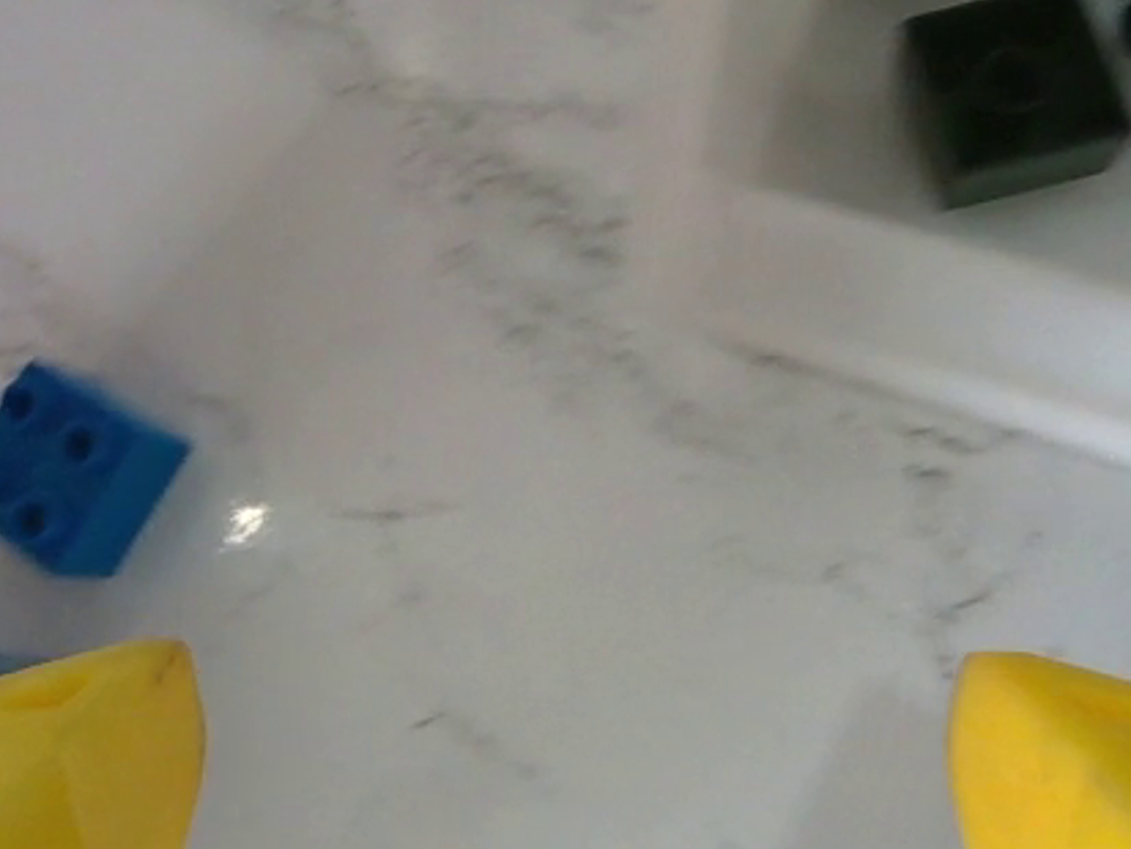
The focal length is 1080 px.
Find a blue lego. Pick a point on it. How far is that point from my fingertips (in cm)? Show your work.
Where the fingertips would meet: pixel (576, 704), depth ≈ 9.3 cm
Blue lego: pixel (67, 472), depth ≈ 20.4 cm
Ahead = object depth - fingertip depth = 20.4 - 9.3 = 11.1 cm
Right of the fingertips ≈ -9.6 cm
Down from the fingertips ≈ -0.1 cm
Distance = √(ahead² + right² + down²) = √(11.1² + (-9.6)² + (-0.1)²) = 14.7 cm
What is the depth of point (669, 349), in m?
0.211
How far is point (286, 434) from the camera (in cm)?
22.0
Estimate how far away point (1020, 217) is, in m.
0.203
